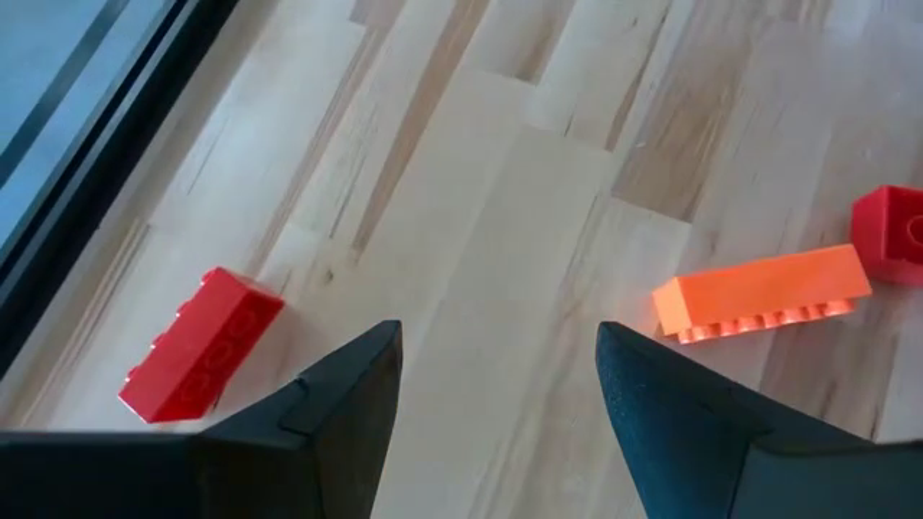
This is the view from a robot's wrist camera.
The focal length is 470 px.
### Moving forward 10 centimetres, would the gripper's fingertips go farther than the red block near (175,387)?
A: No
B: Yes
B

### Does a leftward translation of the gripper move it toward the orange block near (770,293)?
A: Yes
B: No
B

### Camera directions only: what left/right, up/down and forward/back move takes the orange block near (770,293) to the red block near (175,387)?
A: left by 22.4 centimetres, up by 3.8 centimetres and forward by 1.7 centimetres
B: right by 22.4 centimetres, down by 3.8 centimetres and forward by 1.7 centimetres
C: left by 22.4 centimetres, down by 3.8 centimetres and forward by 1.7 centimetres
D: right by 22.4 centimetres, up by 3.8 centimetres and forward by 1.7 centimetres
C

